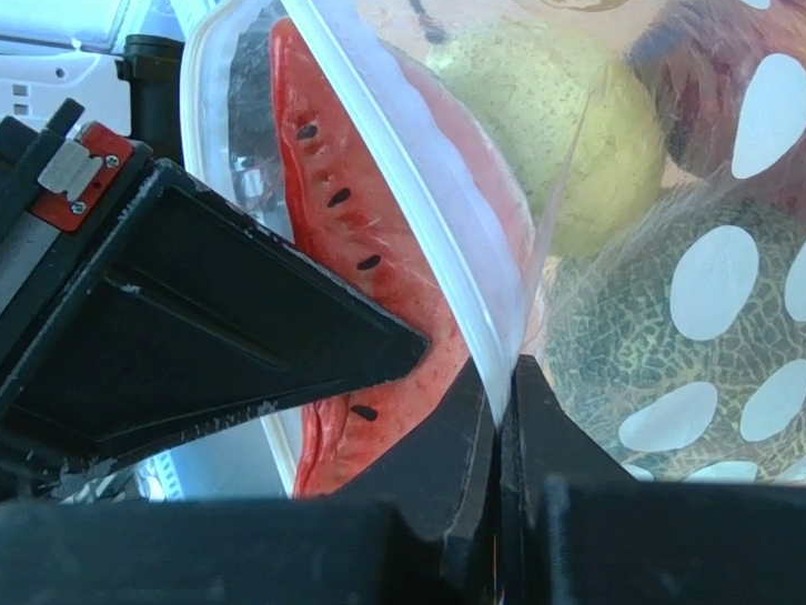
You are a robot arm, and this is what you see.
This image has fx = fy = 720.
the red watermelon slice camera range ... 18.4 centimetres
